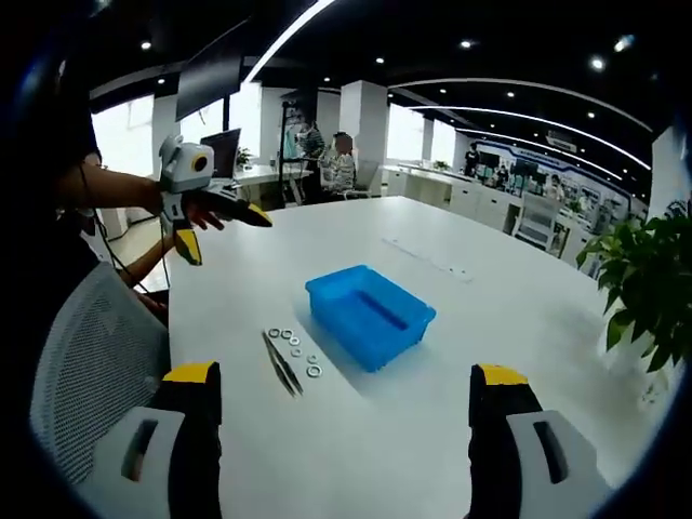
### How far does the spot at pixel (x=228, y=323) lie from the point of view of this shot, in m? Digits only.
0.322

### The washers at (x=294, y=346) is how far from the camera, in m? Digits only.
0.299

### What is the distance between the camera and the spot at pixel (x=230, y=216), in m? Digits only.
0.311

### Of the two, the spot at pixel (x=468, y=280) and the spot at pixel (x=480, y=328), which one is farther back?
spot at pixel (x=468, y=280)

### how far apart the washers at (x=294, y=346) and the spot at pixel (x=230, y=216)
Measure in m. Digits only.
0.214

